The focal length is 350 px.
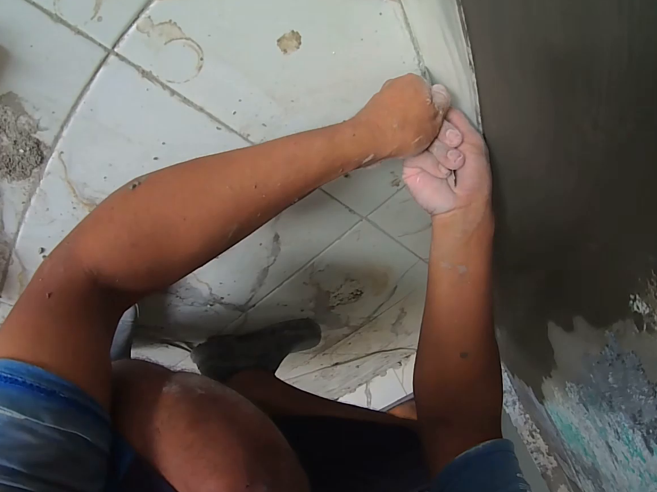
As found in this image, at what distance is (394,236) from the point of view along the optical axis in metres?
0.600

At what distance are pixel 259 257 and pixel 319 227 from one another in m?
0.095

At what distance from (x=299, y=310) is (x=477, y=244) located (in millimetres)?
445

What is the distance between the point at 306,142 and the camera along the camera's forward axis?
0.778ft

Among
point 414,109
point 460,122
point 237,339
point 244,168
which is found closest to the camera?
point 244,168

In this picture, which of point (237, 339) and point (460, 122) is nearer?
point (460, 122)

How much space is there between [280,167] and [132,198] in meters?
0.101

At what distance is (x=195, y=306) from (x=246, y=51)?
0.398 metres

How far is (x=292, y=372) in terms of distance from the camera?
40.80 inches

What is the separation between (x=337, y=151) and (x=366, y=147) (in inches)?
0.94

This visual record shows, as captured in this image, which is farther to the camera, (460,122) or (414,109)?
(460,122)

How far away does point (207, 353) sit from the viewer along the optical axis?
0.621 meters

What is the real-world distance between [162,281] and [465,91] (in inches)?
11.73

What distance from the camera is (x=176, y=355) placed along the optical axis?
645 mm

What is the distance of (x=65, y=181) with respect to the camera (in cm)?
26.2

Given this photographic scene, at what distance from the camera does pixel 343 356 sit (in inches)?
43.93

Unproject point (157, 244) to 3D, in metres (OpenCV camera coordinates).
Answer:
(-0.106, 0.001, 0.200)

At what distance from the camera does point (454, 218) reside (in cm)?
30.1

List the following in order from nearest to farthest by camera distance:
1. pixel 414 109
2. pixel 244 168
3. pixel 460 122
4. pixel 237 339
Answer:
1. pixel 244 168
2. pixel 414 109
3. pixel 460 122
4. pixel 237 339

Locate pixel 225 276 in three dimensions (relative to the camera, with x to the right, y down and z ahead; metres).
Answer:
(-0.148, 0.046, 0.492)

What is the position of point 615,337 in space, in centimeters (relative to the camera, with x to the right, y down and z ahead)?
(26.3, 9.1, 23.4)

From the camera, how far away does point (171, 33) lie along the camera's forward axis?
208mm
